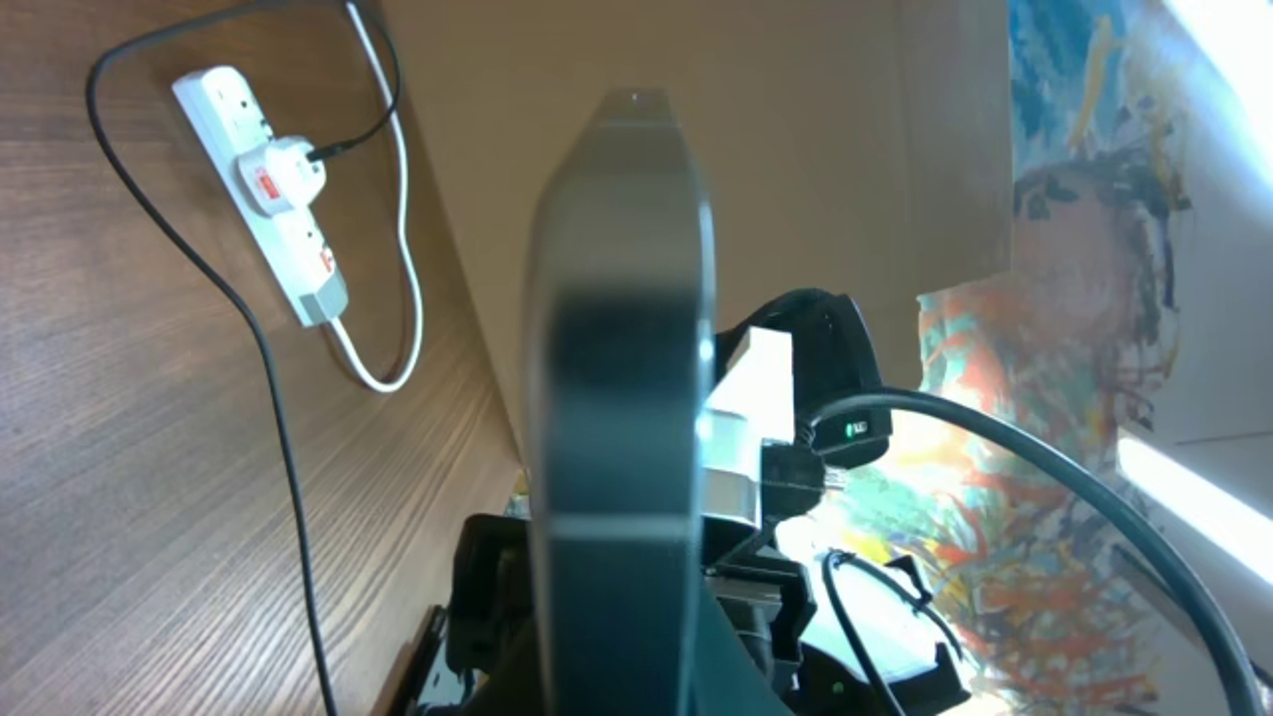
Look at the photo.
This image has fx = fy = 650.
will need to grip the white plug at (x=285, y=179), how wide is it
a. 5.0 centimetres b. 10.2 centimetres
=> a.
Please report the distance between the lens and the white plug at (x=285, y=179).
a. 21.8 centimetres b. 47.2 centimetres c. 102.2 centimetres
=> b.
